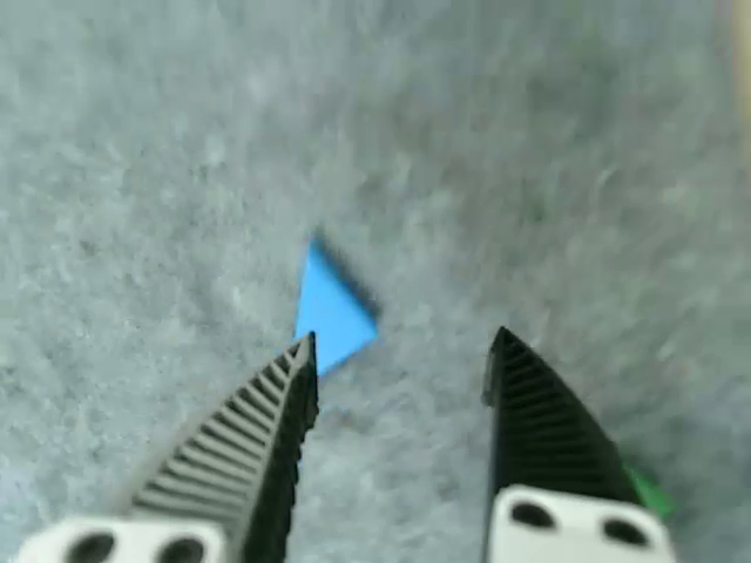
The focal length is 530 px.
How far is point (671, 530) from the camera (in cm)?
18.8
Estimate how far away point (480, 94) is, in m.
0.147
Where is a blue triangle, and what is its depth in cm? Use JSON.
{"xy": [335, 310], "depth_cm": 15.5}
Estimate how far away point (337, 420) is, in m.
0.171
